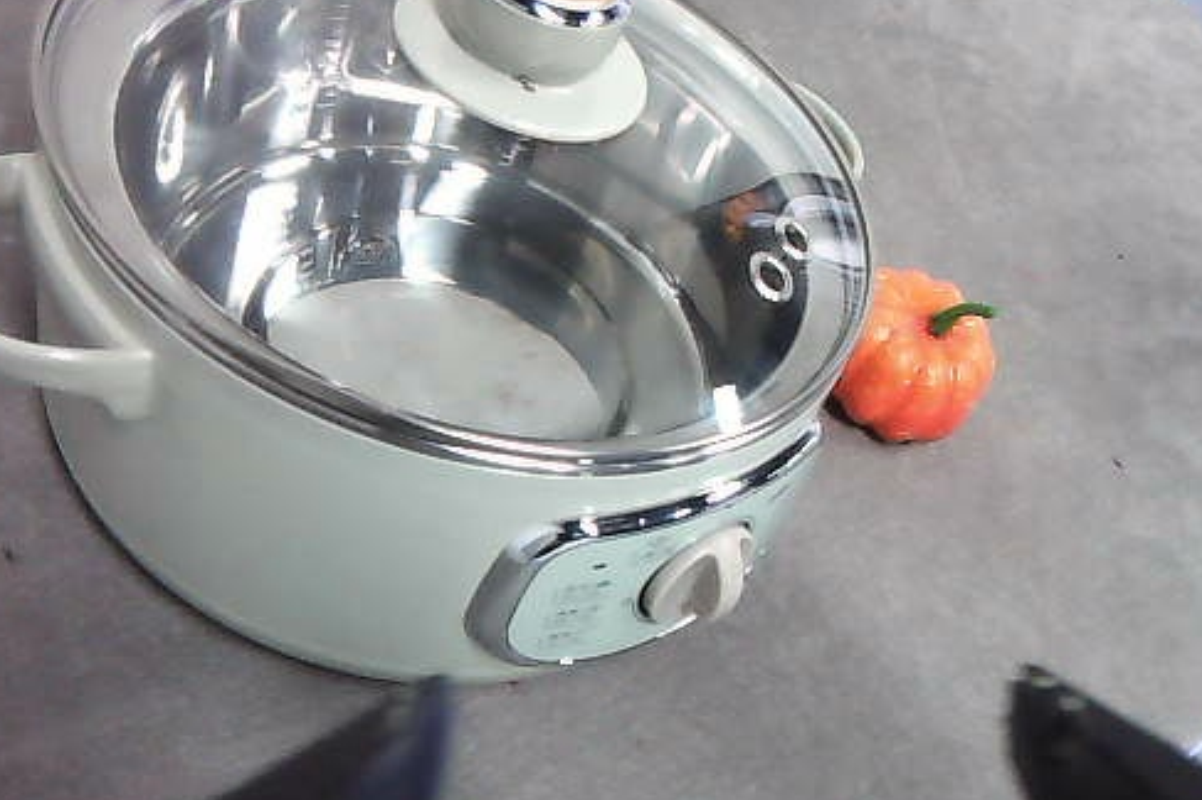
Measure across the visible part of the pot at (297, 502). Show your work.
Real size ~ 23.5 cm
Edge pixels: (36, 46), (779, 519)
Size in the image = sqrt((779 - 36)**2 + (519 - 46)**2) = 881 px
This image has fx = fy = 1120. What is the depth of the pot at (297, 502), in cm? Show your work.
Distance from the camera = focal length * real size / size in the image = 1120 * 23.5 / 881 = 29.9 cm
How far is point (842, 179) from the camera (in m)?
0.39
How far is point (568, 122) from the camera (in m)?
0.30
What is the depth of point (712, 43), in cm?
40.7
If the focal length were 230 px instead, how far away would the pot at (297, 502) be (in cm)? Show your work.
Distance from the camera = focal length * real size / size in the image = 230 * 23.5 / 881 = 6.1 cm
